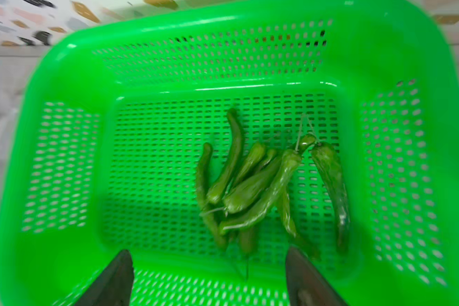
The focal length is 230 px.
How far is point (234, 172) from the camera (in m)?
0.25
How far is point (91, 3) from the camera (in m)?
0.30
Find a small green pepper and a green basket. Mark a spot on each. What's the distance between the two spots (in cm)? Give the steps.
Small green pepper: pixel (217, 189), depth ≈ 24.1 cm
Green basket: pixel (343, 56), depth ≈ 22.3 cm
Offset across the image ≈ 17.1 cm
Depth offset = 24.1 - 22.3 = 1.8 cm
Straight-line distance = √(offset across the image² + depth offset²) = √(17.1² + 1.8²) = 17.2 cm
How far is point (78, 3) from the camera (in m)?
0.30
